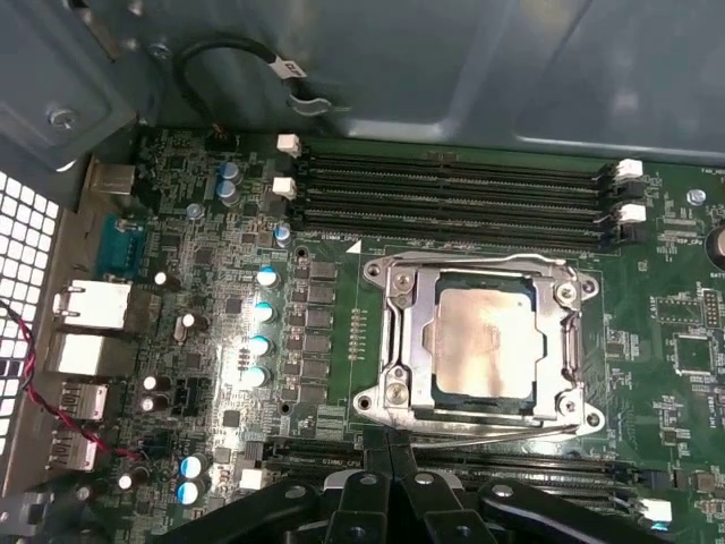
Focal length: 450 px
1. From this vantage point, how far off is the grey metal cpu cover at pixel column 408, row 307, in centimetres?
Maybe 18.8 centimetres.
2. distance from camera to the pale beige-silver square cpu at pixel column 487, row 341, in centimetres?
I'd say 18.2 centimetres.
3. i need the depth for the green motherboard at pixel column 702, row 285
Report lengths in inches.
Somewhere near 7.7 inches.
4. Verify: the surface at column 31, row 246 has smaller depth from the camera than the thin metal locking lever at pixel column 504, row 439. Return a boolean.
true
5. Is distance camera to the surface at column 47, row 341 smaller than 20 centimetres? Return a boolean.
true
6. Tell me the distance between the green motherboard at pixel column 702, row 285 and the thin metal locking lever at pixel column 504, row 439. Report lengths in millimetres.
It's about 113 millimetres.
